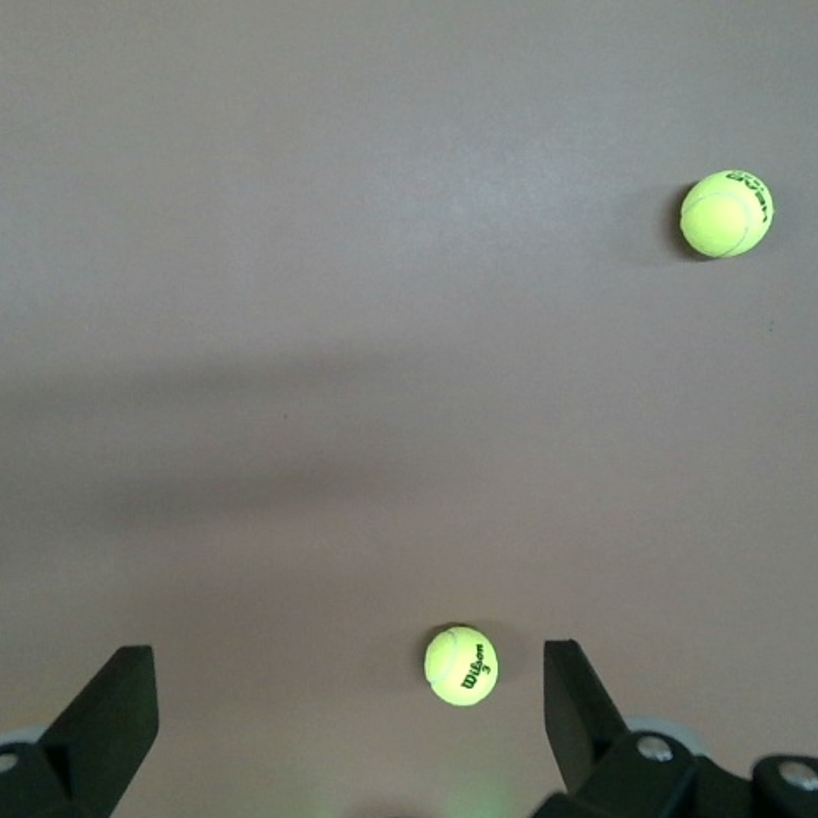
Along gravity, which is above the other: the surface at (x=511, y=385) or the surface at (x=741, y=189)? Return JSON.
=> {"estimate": "surface at (x=741, y=189)"}
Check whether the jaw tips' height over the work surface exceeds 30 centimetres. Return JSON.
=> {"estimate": true}
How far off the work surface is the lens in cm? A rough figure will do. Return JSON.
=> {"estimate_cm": 58}
